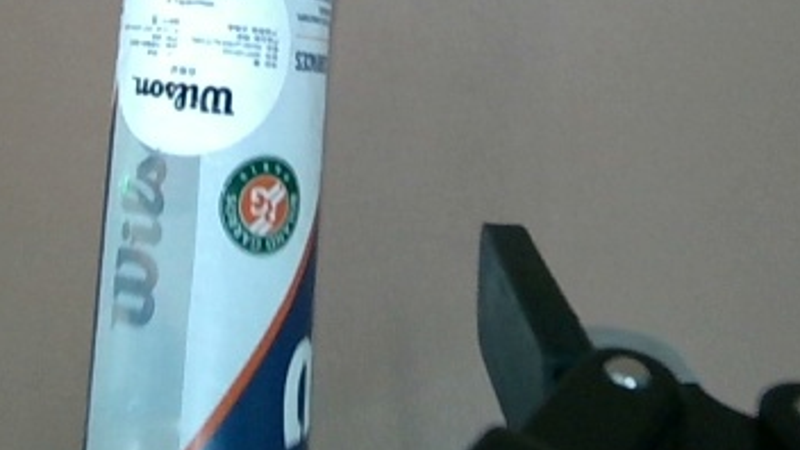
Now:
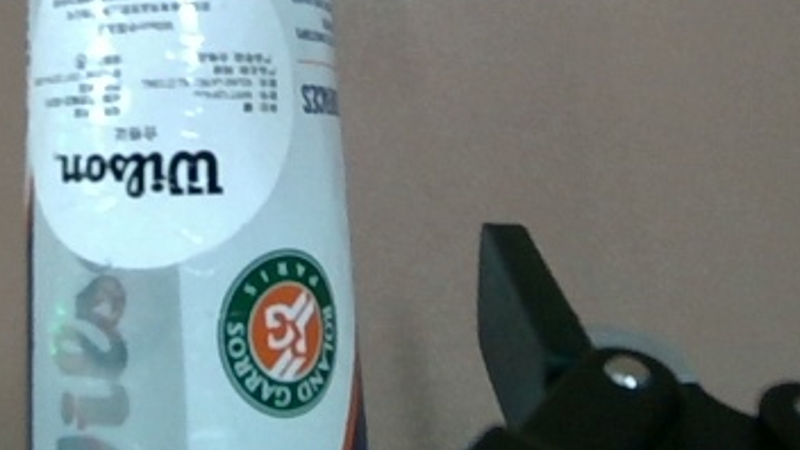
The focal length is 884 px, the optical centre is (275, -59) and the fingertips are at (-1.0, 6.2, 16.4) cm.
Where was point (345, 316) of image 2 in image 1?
[307, 202]
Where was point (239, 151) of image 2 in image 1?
[247, 90]
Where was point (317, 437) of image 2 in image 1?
[275, 272]
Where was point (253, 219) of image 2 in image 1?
[251, 134]
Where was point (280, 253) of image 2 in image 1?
[266, 157]
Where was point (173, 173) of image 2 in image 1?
[204, 99]
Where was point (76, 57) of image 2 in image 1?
[151, 16]
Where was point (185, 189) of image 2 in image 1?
[210, 109]
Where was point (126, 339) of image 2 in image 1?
[164, 195]
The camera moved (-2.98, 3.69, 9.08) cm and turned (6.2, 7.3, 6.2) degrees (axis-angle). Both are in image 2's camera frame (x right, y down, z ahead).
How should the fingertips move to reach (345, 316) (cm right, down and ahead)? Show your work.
Match in image 1: (307, 202)
Lens distortion: small
Without the rotation = (307, 202) rotated by (-6.2, -7.3, -6.2) degrees = (228, 311)
Disparity in x = 228 - 345 = -117 px
Pixels from centre = 228 - 275 = -47 px
Depth = (focal length * move right - pixels from centre * move ahead) / disparity = (884 * (-2.98) - (-47) * 9.08) / (-117) = (-2634.32 - (-426.76)) / (-117) = -2207.56 / (-117) = 18.9 cm
Right of the camera = (x - centre x) * depth / focal length = (345 - 275) * 18.9 / 884 = 1.5 cm
Down from the camera = (y - centre y) * depth / focal length = (316 - (-59)) * 18.9 / 884 = 8.0 cm
From the fingertips = (right, down, depth) - fingertips = (1.5, 8.0, 18.9) - (-1.0, 6.2, 16.4) = (2.5, 1.8, 2.5) cm
Between the fingers? no
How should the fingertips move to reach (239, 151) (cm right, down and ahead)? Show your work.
Match in image 1: (247, 90)
Lens distortion: small
Without the rotation = (247, 90) rotated by (-6.2, -7.3, -6.2) degrees = (153, 201)
Disparity in x = 153 - 239 = -86 px
Pixels from centre = 153 - 275 = -122 px
Depth = (focal length * move right - pixels from centre * move ahead) / disparity = (884 * (-2.98) - (-122) * 9.08) / (-86) = (-2634.32 - (-1107.76)) / (-86) = -1526.56 / (-86) = 17.8 cm
Right of the camera = (x - centre x) * depth / focal length = (239 - 275) * 17.8 / 884 = -0.7 cm
Down from the camera = (y - centre y) * depth / focal length = (151 - (-59)) * 17.8 / 884 = 4.2 cm
From the fingertips = (right, down, depth) - fingertips = (-0.7, 4.2, 17.8) - (-1.0, 6.2, 16.4) = (0.3, -2.0, 1.4) cm
Between the fingers? no
